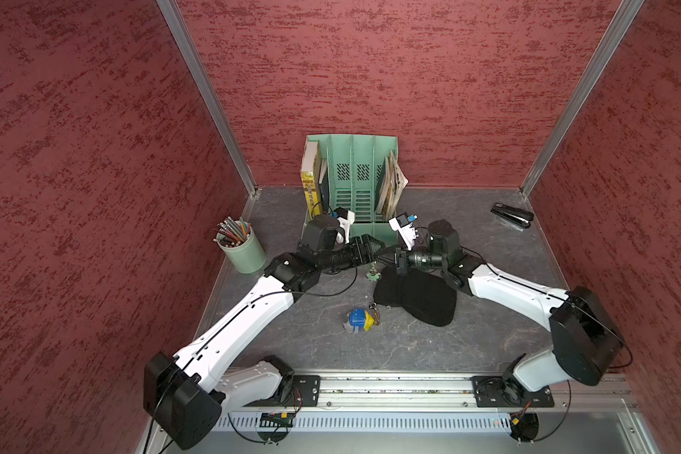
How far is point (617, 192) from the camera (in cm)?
80.5
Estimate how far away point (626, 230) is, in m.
0.78
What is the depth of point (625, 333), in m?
0.77
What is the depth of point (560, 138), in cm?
104.3
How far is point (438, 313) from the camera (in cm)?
86.4
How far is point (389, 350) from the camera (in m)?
0.82
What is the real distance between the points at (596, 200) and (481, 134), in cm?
42.2
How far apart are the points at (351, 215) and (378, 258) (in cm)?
14.2
